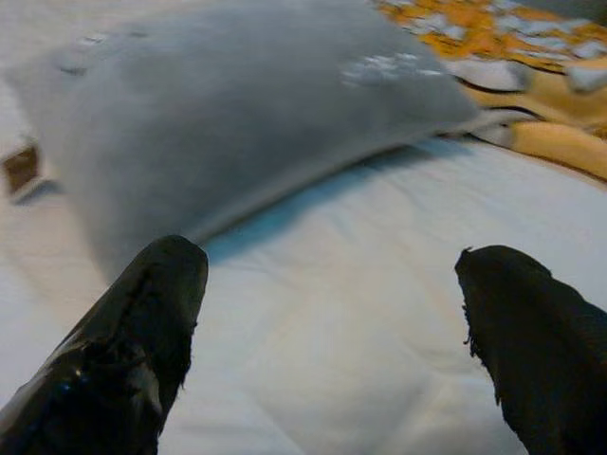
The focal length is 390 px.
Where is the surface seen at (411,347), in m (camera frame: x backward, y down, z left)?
(-0.282, 0.091, -0.079)

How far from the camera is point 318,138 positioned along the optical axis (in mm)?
319

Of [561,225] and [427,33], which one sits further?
[427,33]

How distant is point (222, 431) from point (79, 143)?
21.3cm

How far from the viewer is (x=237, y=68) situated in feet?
0.95

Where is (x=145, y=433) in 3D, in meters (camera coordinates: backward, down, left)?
(-0.062, 0.034, 0.026)

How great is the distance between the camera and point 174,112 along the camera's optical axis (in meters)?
0.26

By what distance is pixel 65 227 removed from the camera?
0.33 metres

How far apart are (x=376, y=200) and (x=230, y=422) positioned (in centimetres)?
23.9

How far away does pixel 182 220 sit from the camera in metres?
0.26

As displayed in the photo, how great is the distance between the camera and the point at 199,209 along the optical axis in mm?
263

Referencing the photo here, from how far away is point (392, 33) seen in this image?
0.38 m

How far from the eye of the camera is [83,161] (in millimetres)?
259

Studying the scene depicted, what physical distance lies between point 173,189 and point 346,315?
15.5 cm

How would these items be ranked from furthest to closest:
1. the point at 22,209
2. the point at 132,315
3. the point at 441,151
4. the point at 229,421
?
the point at 441,151, the point at 22,209, the point at 229,421, the point at 132,315

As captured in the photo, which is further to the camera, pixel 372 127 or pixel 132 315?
pixel 372 127

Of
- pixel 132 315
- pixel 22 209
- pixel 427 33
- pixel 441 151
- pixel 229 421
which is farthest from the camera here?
pixel 427 33

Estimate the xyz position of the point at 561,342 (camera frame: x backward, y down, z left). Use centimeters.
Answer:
(-6.6, 2.0, -4.4)

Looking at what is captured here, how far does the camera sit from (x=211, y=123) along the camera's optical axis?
0.887 ft

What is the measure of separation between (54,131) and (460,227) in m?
0.35

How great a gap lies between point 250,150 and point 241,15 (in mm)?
132

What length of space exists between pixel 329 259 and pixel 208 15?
0.756 feet
